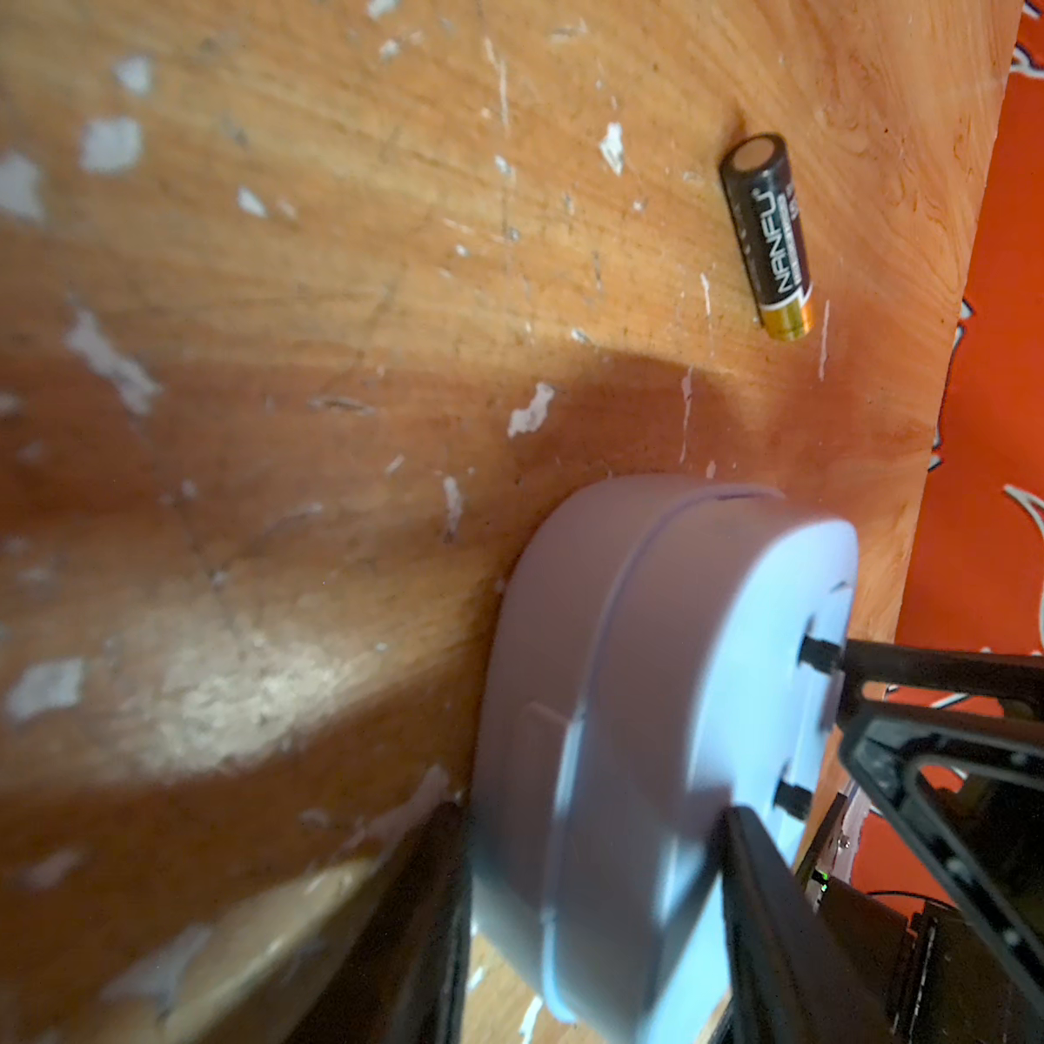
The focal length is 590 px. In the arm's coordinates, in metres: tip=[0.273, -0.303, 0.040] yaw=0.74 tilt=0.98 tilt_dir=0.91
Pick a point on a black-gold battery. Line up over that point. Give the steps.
Black-gold battery: pixel (759, 190)
Spot straight below the gripper: (611, 836)
Error right in the picture ≈ 0.073 m
Error up in the picture ≈ 0.097 m
Picture right, in the arm's axes = (cos(yaw), sin(yaw)) = (cos(0.74), sin(0.74)) = (0.738, 0.674)
Picture up, in the arm's axes = (-sin(yaw), cos(yaw)) = (-0.674, 0.738)
Move = error right × picture right + error up × picture up = 0.073 × (0.738, 0.674) + 0.097 × (-0.674, 0.738) = (-0.012, 0.121) m
Goal = tip + move = (0.273, -0.303) + (-0.012, 0.121) = (0.261, -0.182) m
Length of the move = √((-0.012)² + 0.121²) = 0.122 m
Lined up before the move (within 0.02 m)? 0.122 ≥ 0.02, so no
